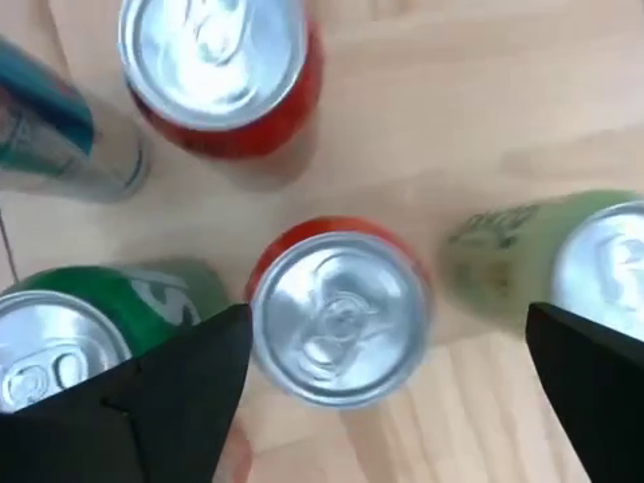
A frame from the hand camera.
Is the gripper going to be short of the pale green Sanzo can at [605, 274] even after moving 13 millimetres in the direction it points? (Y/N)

Y

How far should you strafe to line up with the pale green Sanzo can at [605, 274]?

Right 68 millimetres

